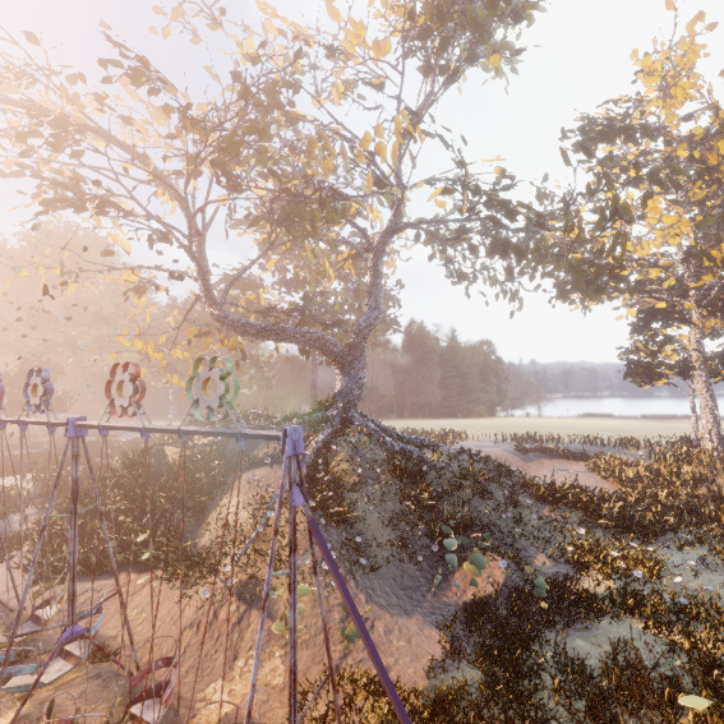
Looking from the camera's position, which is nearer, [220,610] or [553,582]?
[220,610]

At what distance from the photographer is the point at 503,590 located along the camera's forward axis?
43.8 ft

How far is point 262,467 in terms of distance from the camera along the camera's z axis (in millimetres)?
18131

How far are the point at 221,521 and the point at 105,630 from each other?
191 inches

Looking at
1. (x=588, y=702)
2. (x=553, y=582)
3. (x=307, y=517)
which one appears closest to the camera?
(x=307, y=517)

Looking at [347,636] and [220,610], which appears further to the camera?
[220,610]

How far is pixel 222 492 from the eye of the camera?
1714 cm

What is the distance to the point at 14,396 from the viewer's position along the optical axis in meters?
39.3

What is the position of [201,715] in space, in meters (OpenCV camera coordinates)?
(-3.79, 8.35, 9.58)

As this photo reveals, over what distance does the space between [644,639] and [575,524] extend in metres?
6.40

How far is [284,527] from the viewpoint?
14561mm

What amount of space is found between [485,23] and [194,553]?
26.9 metres

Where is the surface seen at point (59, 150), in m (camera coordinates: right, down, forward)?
(-10.71, -7.48, 14.71)

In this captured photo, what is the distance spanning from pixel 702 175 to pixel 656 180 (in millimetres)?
2409

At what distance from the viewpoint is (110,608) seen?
1350 centimetres

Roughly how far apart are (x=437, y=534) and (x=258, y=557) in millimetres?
6628

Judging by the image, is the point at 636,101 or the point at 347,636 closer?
the point at 347,636

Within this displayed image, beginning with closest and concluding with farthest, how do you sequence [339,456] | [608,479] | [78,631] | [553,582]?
[78,631] < [553,582] < [339,456] < [608,479]

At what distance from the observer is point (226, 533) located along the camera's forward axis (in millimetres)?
15782

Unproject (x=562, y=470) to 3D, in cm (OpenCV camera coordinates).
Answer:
(1608, 876, 3245)

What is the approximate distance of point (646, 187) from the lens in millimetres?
26713

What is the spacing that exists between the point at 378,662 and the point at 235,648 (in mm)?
8062

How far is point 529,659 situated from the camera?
10.2 meters
